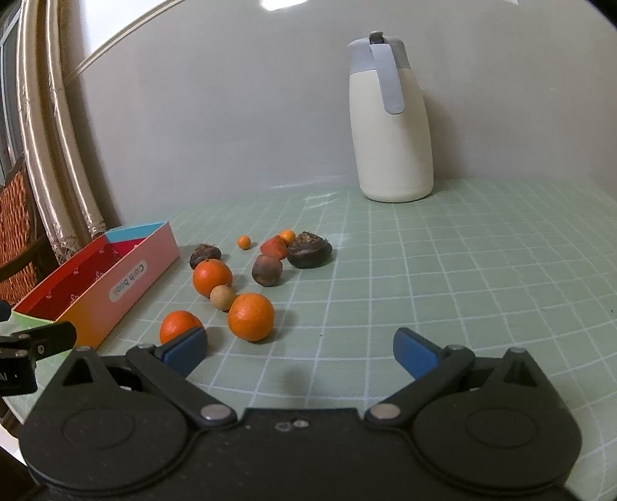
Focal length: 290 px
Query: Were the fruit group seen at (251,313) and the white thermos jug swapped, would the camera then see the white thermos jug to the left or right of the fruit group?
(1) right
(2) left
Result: (2) left
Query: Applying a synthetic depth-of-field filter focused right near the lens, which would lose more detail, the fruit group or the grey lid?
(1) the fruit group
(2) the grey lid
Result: (2) the grey lid
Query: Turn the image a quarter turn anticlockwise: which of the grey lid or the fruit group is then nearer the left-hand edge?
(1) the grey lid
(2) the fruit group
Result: (1) the grey lid
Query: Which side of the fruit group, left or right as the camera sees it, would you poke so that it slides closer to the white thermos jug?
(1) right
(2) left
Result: (2) left
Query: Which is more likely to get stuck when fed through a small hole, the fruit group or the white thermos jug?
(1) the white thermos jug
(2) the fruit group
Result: (1) the white thermos jug
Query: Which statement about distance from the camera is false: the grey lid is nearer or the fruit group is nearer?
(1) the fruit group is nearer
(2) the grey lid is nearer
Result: (2) the grey lid is nearer
